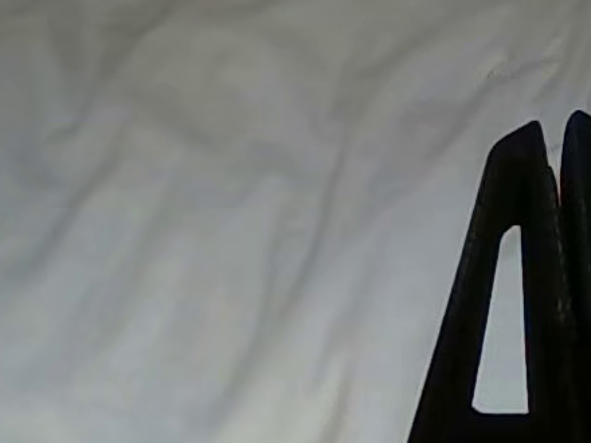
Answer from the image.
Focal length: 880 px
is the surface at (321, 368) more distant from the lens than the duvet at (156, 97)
no

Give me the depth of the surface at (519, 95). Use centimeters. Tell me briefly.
Looks like 41.7 cm.

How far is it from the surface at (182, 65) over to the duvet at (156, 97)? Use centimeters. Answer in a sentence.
It comes to 2.3 cm.

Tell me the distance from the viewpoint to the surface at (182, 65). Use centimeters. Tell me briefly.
Roughly 50.4 cm.

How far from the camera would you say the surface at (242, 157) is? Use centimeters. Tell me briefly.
46.1 cm.

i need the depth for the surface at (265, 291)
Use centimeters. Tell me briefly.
43.6 cm.

